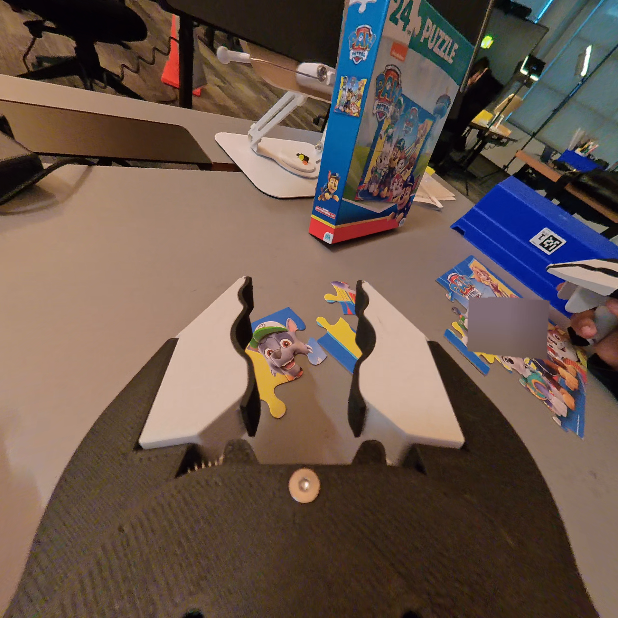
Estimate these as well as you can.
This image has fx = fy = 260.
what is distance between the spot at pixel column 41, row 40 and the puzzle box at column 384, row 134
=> It comes to 113.7 in.
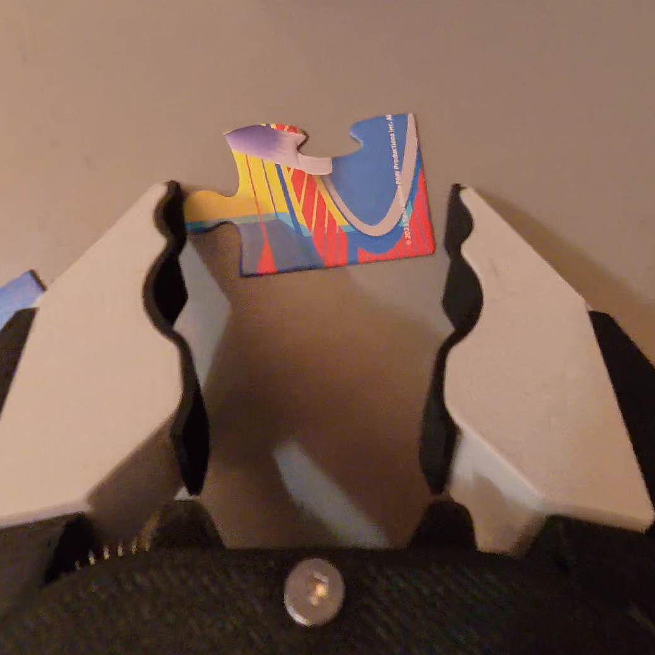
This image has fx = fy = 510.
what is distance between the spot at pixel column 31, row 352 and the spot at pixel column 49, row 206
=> It comes to 3.1 in.
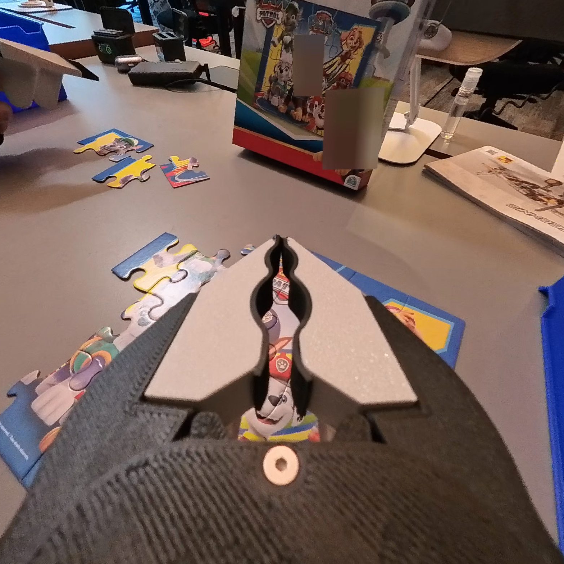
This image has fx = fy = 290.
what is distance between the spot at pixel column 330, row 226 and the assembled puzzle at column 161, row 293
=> It comes to 6.7 in.
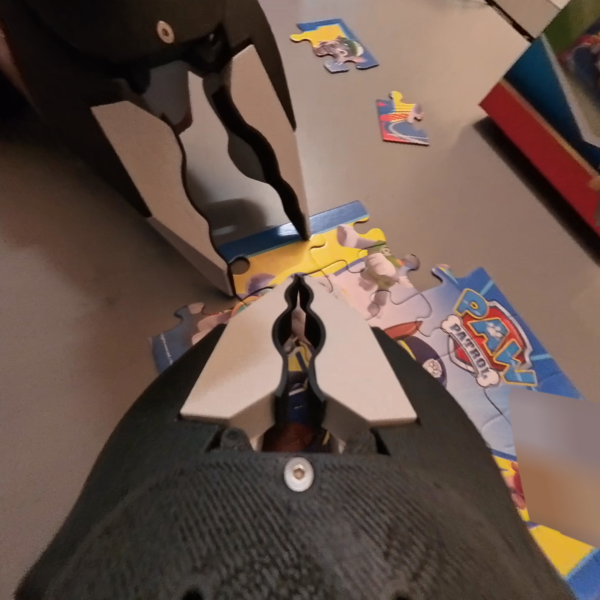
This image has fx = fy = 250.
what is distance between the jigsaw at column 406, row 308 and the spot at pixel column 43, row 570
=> It comes to 7.1 in.
